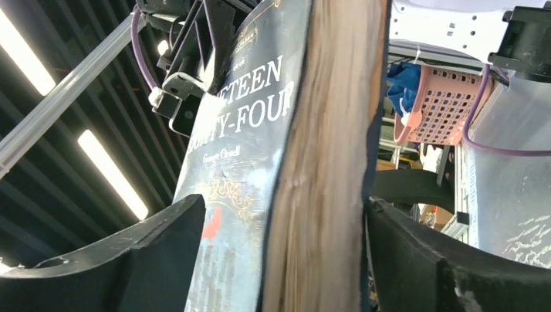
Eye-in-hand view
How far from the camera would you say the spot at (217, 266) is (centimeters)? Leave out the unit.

14.7

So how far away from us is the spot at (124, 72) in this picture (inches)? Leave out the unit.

111.2

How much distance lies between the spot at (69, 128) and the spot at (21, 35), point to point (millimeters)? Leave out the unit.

723

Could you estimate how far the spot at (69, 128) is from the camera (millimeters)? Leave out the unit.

2368

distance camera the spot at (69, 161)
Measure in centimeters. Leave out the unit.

243.5

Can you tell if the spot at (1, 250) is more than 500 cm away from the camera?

No

